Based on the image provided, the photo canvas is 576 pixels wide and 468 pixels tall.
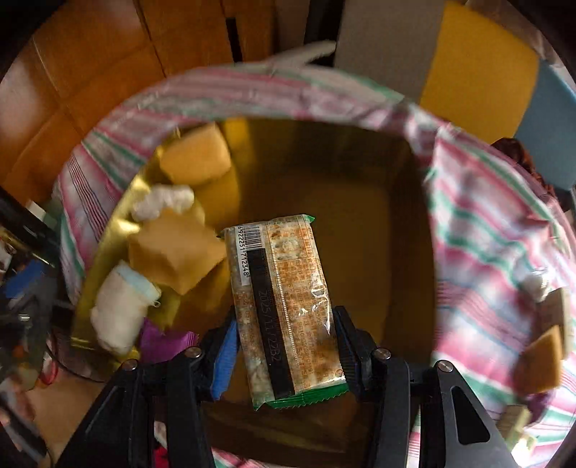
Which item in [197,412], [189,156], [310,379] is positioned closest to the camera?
[197,412]

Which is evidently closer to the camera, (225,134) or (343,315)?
(343,315)

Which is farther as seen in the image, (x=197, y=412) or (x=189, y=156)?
(x=189, y=156)

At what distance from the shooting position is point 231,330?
0.295 ft

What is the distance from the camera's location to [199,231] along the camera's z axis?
16.7cm

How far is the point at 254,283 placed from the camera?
0.341ft

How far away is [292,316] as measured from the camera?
0.097 m

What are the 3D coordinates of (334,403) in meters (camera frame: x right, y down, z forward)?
(0.036, 0.116, 0.134)

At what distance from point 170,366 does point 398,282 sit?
0.168 m

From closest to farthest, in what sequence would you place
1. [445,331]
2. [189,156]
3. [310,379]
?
[310,379] < [445,331] < [189,156]

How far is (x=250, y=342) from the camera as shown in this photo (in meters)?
0.093

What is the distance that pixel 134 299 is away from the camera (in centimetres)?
14.4

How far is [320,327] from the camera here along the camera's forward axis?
96 mm

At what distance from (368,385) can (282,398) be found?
0.045m

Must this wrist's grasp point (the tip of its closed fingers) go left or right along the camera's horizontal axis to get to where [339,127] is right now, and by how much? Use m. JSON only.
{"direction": "right", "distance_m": 0.051}

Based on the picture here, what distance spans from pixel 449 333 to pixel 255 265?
15.9 cm

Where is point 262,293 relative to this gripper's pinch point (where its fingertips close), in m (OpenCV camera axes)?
(-0.013, -0.016, -0.028)

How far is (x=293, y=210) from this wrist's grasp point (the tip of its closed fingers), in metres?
0.109

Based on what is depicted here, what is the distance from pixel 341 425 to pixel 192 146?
282 millimetres

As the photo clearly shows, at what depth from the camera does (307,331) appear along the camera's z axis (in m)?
0.095

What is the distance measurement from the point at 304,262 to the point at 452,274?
146 mm

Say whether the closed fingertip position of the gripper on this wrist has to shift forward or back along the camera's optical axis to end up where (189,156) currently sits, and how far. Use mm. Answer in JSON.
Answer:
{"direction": "forward", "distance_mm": 67}

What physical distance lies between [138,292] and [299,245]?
0.135m

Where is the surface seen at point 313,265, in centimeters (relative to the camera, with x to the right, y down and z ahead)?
(1.3, 0.8, 10.9)

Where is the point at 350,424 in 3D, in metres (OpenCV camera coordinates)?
(0.048, 0.134, 0.124)

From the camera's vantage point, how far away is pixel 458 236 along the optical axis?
0.170m

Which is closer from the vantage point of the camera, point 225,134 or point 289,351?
point 289,351
